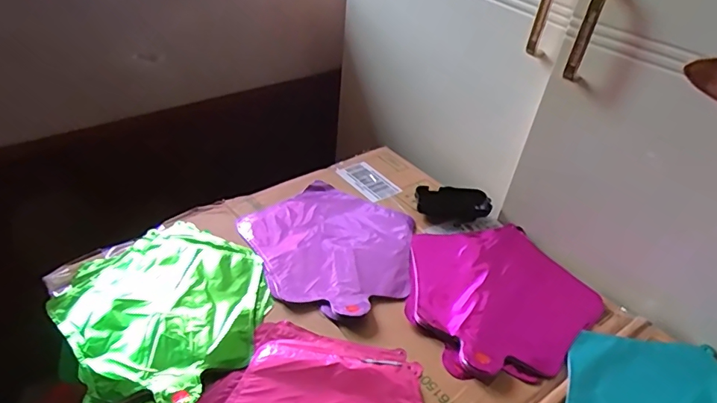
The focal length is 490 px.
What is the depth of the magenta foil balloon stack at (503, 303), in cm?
60.5
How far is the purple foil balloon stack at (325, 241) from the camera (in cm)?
65.2
